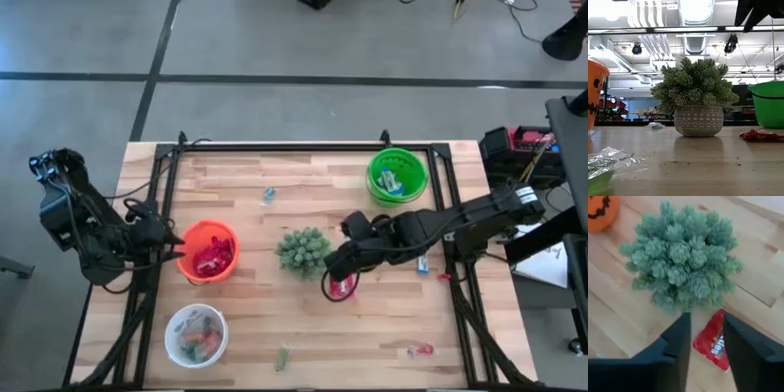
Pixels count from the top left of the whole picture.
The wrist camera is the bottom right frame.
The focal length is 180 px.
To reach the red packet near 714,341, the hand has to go right.
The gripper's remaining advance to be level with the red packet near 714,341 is 15.1 cm.
